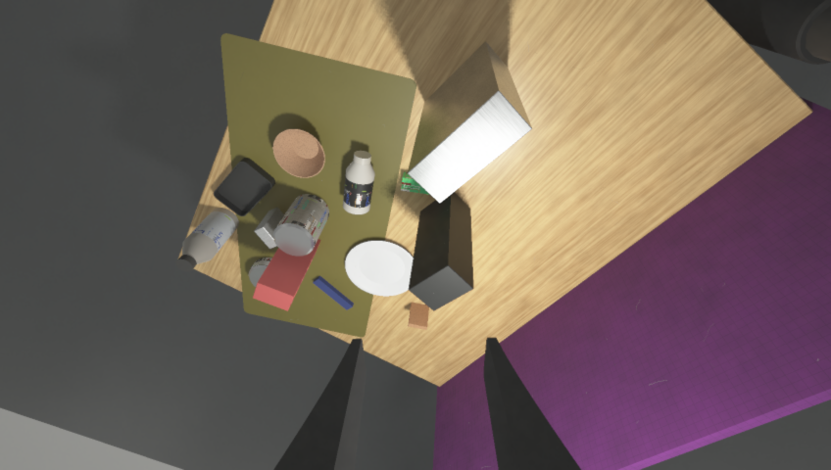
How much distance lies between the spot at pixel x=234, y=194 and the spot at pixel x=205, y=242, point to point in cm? 11.4 centimeters
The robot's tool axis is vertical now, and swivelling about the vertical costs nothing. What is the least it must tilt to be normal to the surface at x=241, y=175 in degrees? 0 deg
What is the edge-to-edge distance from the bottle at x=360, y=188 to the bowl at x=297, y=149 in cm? 3.9 centimeters
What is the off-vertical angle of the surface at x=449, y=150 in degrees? 90 deg
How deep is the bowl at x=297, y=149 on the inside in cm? 3.4 centimeters
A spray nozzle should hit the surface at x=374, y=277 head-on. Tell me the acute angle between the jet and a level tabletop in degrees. 89 deg
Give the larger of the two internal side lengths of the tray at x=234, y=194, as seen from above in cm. 11.4 centimeters
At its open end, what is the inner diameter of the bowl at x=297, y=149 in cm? 8.8 centimeters
